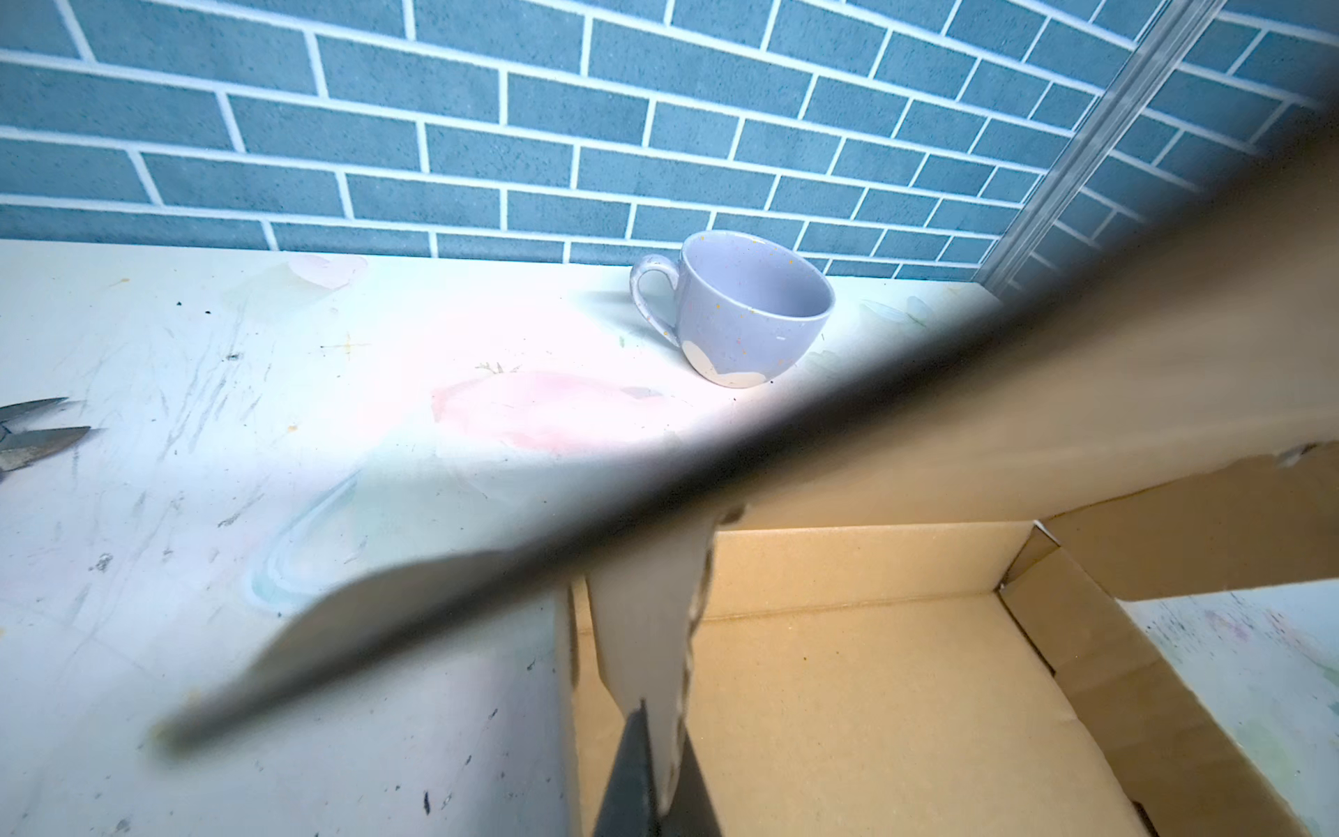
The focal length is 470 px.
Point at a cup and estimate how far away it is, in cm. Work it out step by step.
Location: (727, 306)
Edges: (682, 244), (796, 360)
Size in pixels = √((796 − 682)² + (360 − 244)²) = 163 px
Physical size ≈ 11.9 cm
Distance = focal length × physical size / size in pixels = 470 × 11.9 / 163 = 34.3 cm
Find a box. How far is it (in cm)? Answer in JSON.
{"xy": [886, 713], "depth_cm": 22.3}
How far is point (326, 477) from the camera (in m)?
0.24
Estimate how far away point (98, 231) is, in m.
0.34
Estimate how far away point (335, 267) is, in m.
0.36
